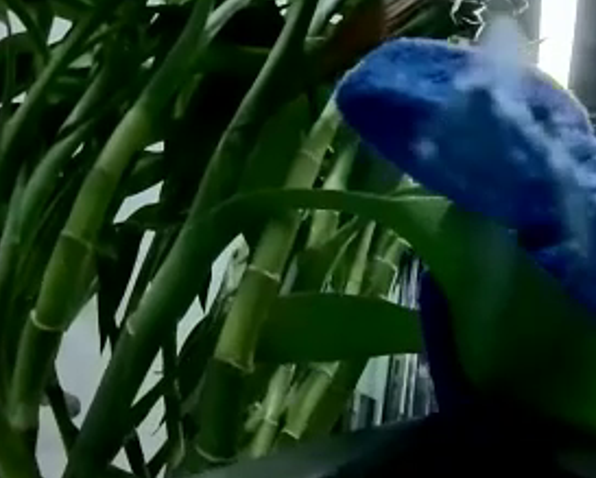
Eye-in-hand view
Question: What depth would a depth sensor at the camera report for the spot at pixel (x=346, y=328)? A rough figure will do.
Answer: 5 inches

Question: How far from the camera would you say the spot at pixel (x=396, y=328) is? A rough figure will do.
Answer: 5 inches

Question: What distance is the spot at pixel (x=269, y=221) from the camera at? A rough figure will do.
Answer: 5 inches

